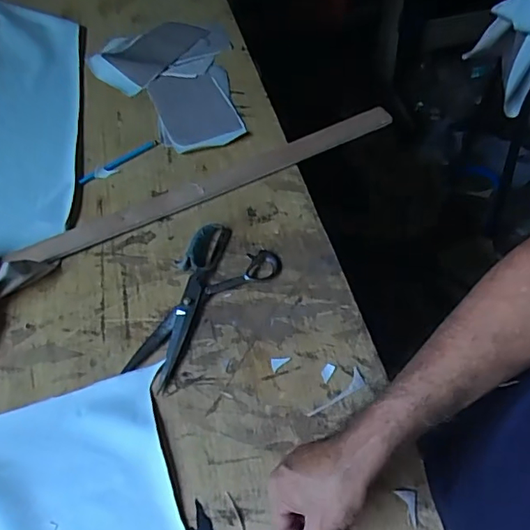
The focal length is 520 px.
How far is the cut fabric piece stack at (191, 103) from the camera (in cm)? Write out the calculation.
Edge pixels: (162, 75), (186, 153)
Actual size across the line of sight ≈ 14.4 cm
Size in the image = √((186 - 162)² + (153 - 75)²) = 82 px
Distance = focal length × actual size / size in the image = 520 × 14.4 / 82 = 91.3 cm
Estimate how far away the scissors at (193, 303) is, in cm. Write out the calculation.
Edge pixels: (212, 223), (127, 372)
Actual size across the line of sight ≈ 21.8 cm
Size in the image = √((212 - 127)² + (372 - 223)²) = 172 px
Distance = focal length × actual size / size in the image = 520 × 21.8 / 172 = 65.9 cm
